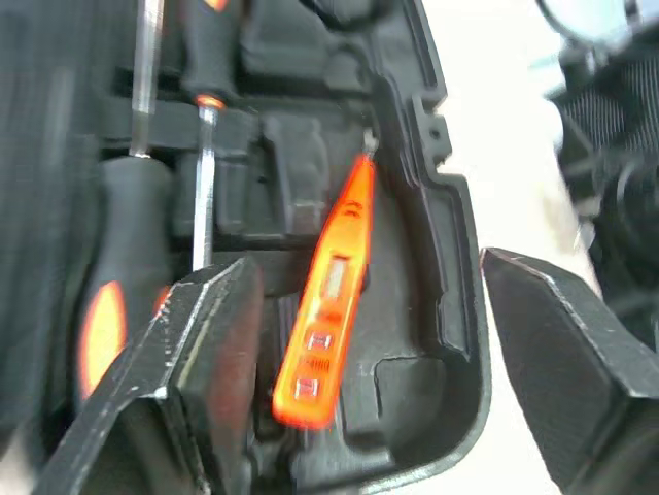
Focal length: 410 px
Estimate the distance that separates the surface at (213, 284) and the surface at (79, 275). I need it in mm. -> 70 millimetres.
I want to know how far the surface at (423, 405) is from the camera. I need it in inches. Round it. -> 6 inches.
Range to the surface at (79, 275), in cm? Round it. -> 12 centimetres.
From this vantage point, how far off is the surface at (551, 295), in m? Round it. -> 0.07 metres.
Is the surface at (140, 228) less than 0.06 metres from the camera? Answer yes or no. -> No.
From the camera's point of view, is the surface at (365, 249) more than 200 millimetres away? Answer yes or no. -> No.
